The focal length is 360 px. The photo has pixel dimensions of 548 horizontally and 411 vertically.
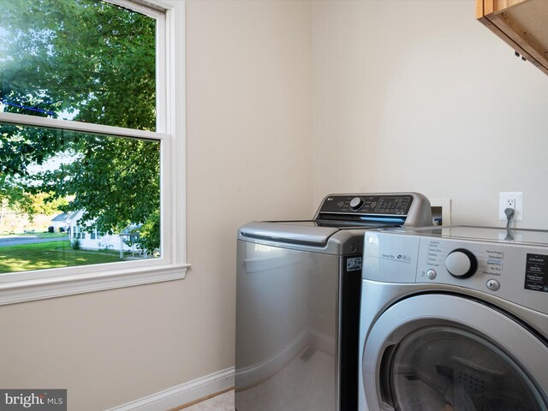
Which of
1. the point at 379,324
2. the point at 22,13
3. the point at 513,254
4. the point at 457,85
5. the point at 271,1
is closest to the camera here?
the point at 513,254

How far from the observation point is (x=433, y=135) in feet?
5.96

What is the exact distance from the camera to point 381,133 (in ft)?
6.70

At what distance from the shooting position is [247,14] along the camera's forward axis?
211cm

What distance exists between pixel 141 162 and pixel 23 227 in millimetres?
561

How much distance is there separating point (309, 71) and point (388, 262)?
1.73 metres

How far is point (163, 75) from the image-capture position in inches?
71.8

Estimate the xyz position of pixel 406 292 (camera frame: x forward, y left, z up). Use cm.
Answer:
(102, -37, -24)

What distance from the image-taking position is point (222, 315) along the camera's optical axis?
1.99 m

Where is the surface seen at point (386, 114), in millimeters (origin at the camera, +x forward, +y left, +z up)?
(2018, -626, 507)

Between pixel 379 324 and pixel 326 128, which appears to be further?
pixel 326 128

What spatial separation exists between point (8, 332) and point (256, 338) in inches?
37.8

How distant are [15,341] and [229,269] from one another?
0.99 meters

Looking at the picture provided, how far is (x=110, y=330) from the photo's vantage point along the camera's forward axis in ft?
5.30

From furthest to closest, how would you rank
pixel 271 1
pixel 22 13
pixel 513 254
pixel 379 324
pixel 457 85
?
pixel 271 1 → pixel 457 85 → pixel 22 13 → pixel 379 324 → pixel 513 254

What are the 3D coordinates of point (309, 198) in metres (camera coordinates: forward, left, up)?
(2.43, -0.24, 0.05)

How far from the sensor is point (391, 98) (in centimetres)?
200

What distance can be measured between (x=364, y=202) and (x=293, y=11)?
4.64ft

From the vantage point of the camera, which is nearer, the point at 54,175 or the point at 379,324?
the point at 379,324

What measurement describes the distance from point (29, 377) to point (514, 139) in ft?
7.22

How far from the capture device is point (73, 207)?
159 centimetres

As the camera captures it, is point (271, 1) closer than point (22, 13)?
No

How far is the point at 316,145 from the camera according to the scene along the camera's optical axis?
7.98 feet
